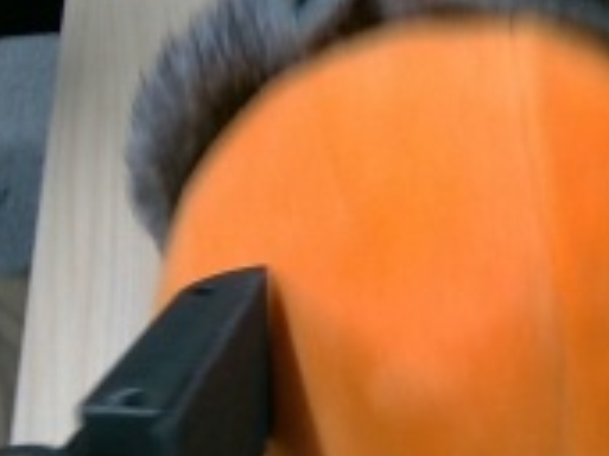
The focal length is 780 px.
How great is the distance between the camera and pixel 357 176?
0.309 feet

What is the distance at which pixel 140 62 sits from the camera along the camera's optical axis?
0.357 meters

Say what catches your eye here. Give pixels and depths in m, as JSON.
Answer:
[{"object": "orange ball", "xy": [468, 354], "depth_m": 0.081}]

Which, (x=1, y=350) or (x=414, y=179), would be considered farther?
(x=1, y=350)

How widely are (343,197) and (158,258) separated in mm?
183

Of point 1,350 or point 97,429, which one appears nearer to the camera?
point 97,429

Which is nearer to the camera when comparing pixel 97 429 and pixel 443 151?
pixel 97 429

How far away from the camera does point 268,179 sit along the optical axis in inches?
3.98

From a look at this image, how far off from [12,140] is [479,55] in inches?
60.61

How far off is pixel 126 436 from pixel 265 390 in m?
0.027

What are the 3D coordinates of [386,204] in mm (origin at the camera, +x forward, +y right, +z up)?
(91, 10, 3)

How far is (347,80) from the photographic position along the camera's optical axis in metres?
0.100

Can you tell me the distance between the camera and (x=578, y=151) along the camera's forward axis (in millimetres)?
89

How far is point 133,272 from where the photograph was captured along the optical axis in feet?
0.875

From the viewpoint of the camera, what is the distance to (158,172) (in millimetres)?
167

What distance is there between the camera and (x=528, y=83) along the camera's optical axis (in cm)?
9.3

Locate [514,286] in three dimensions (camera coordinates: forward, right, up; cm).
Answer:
(8.2, 2.3, -0.6)
